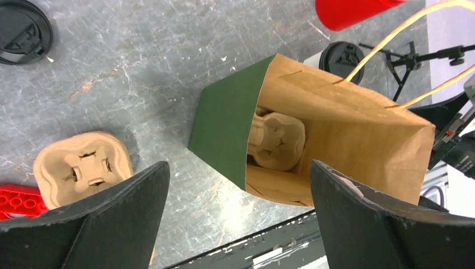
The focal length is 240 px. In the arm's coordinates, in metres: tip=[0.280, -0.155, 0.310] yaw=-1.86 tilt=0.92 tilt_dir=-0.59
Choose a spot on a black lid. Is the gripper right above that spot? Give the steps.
Black lid: pixel (25, 26)
Spot straight below the gripper: (177, 142)
Error right in the image ≈ -0.207 m
Error up in the image ≈ 0.167 m
Image right, in the arm's axes = (cos(yaw), sin(yaw)) = (cos(-1.86), sin(-1.86)) = (-0.285, -0.958)
Image up, in the arm's axes = (-sin(yaw), cos(yaw)) = (0.958, -0.285)
Move = error right × image right + error up × image up = -0.207 × (-0.285, -0.958) + 0.167 × (0.958, -0.285) = (0.219, 0.151) m
Target = tip + move = (0.280, -0.155) + (0.219, 0.151) = (0.499, -0.004) m
Distance to move = √(0.219² + 0.151²) = 0.266 m
Lined up (within 0.02 m)? 0.266 ≥ 0.02, so no
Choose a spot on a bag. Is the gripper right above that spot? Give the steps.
Bag: pixel (368, 138)
Spot straight below the gripper: (177, 142)
Error right in the image ≈ 0.231 m
Error up in the image ≈ 0.008 m
Image right, in the arm's axes = (cos(yaw), sin(yaw)) = (cos(-1.86), sin(-1.86)) = (-0.285, -0.958)
Image up, in the arm's axes = (-sin(yaw), cos(yaw)) = (0.958, -0.285)
Move = error right × image right + error up × image up = 0.231 × (-0.285, -0.958) + 0.008 × (0.958, -0.285) = (-0.058, -0.224) m
Target = tip + move = (0.280, -0.155) + (-0.058, -0.224) = (0.222, -0.379) m
Distance to move = √((-0.058)² + (-0.224)²) = 0.231 m
Lined up (within 0.02 m)? 0.231 ≥ 0.02, so no
